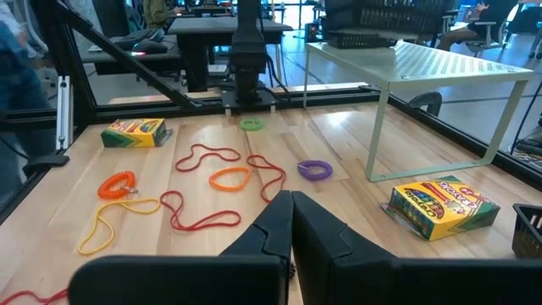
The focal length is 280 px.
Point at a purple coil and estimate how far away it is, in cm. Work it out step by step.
Position in the image: (311, 163)
Opposite edges: (298, 170), (332, 170)
Size in the image = 332 - 298 = 34 px
True size ≈ 5.4 cm
Depth = focal length × true size / size in the image = 280 × 5.4 / 34 = 44.5 cm
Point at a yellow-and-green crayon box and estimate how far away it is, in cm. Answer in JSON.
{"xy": [138, 132], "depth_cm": 50.7}
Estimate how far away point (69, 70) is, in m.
0.546
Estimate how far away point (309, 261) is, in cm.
7.6
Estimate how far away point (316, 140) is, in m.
0.534
